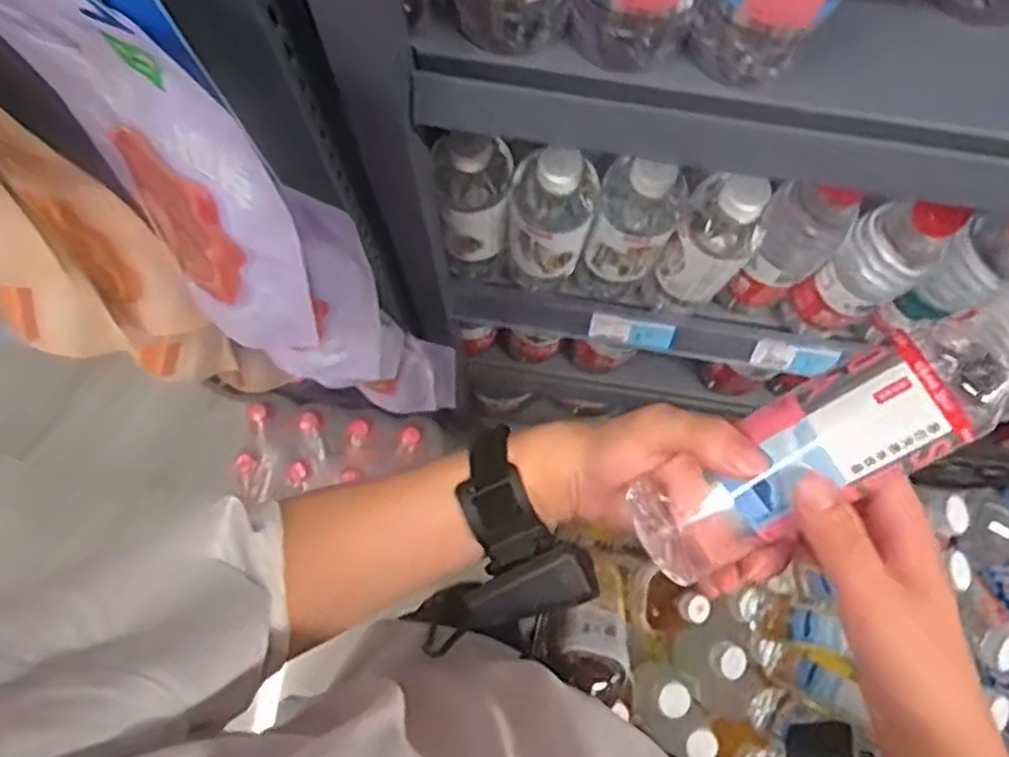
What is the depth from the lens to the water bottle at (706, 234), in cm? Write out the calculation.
Opposite edges: (749, 175), (678, 311)
True size across the line of sight: about 11.8 cm
Size in pixels = sqrt((749 - 678)^2 + (311 - 175)^2) = 153 px
Focal length: about 790 px
Distance from the camera = focal length * true size / size in pixels = 790 * 11.8 / 153 = 60.9 cm
